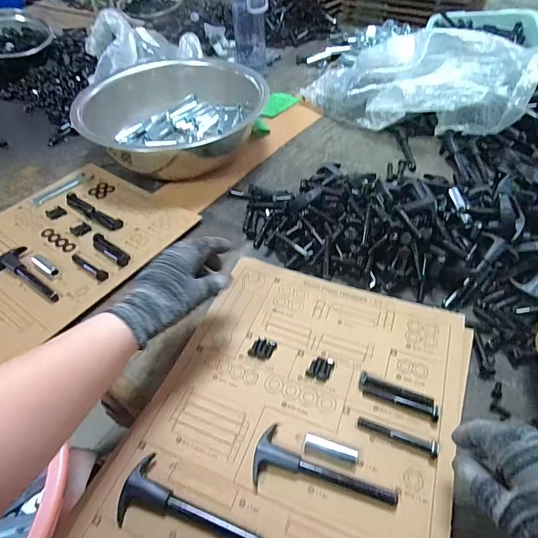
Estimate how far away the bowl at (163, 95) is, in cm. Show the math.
Endpoints: (69, 111), (265, 105)
Actual span ≈ 38.3 cm
Span in pixels = √((265 - 69)² + (111 - 105)²) = 196 px
Focal length ≈ 380 px
Depth = focal length · actual span / span in pixels = 380 · 38.3 / 196 = 74.3 cm
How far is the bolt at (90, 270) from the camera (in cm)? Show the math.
Endpoints: (71, 257), (108, 278)
Actual span ≈ 6.0 cm
Span in pixels = √((108 - 71)² + (278 - 257)²) = 43 px
Depth = focal length · actual span / span in pixels = 380 · 6.0 / 43 = 53.0 cm
